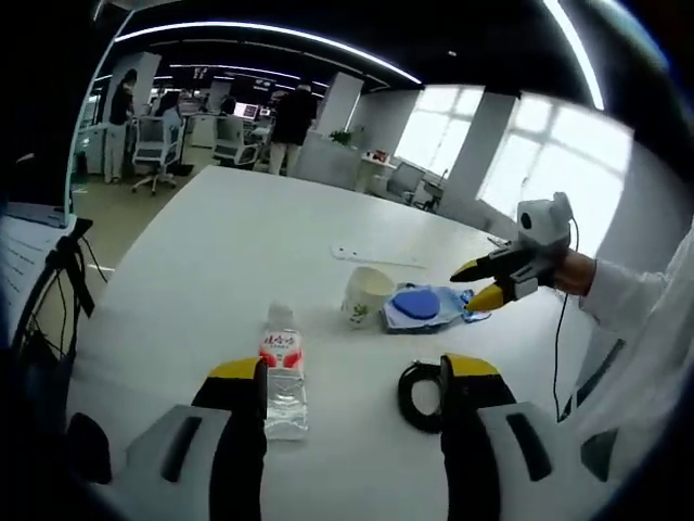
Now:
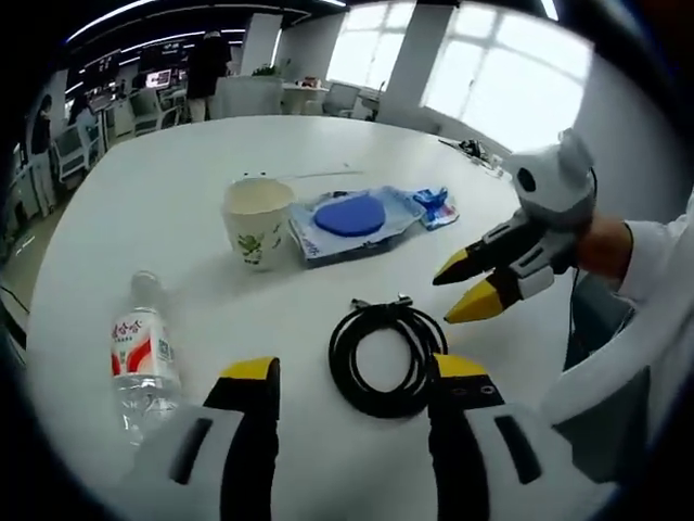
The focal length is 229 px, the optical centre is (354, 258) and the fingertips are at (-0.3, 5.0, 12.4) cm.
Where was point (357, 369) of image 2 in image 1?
[412, 399]
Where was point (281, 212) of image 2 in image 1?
[386, 296]
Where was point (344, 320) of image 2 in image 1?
[407, 369]
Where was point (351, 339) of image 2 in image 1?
[410, 381]
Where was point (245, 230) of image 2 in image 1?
[364, 302]
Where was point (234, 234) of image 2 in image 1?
[353, 302]
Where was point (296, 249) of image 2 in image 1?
[381, 318]
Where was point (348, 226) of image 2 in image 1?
[415, 311]
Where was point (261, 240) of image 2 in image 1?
[370, 310]
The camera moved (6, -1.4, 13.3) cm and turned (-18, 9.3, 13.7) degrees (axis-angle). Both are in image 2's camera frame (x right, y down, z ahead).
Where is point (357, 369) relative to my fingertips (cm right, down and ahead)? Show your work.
In image 1: (412, 399)
Lens distortion: too large to triangulate
Estimated depth ≈ 17.6 cm
Right of the camera ≈ 0.3 cm
Down from the camera ≈ 9.3 cm
Offset = (right, down, depth) - fingertips = (0.3, 9.3, 17.6) - (-0.3, 5.0, 12.4) = (0.6, 4.3, 5.2) cm
Would closing now pinch that exact spot? no
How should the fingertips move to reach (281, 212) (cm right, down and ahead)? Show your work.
In image 1: (386, 296)
Lens distortion: too large to triangulate
Estimated depth ≈ 19.4 cm
Right of the camera ≈ -6.5 cm
Down from the camera ≈ -4.1 cm
Offset = (right, down, depth) - fingertips = (-6.5, -4.1, 19.4) - (-0.3, 5.0, 12.4) = (-6.2, -9.1, 7.0) cm
Would closing now pinch that exact spot? no
